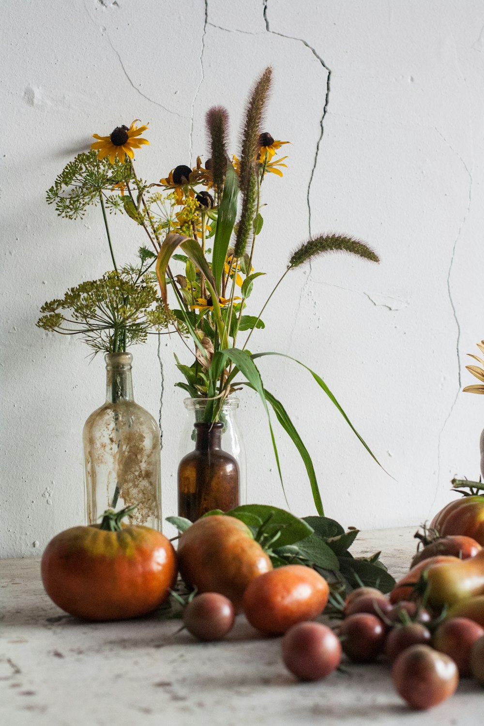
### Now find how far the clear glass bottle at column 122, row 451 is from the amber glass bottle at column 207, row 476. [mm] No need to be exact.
Measured in 3D, the distance from the amber glass bottle at column 207, row 476 to the clear glass bottle at column 122, row 451 is 78 millimetres.

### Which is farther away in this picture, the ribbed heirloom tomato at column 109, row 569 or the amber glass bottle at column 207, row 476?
As for the ribbed heirloom tomato at column 109, row 569 and the amber glass bottle at column 207, row 476, the farther away is the amber glass bottle.

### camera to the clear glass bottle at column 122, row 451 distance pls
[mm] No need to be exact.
From the lens, the clear glass bottle at column 122, row 451 is about 784 millimetres away.

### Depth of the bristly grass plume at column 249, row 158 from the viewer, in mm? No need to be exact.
Measured from the camera, the bristly grass plume at column 249, row 158 is 764 millimetres away.

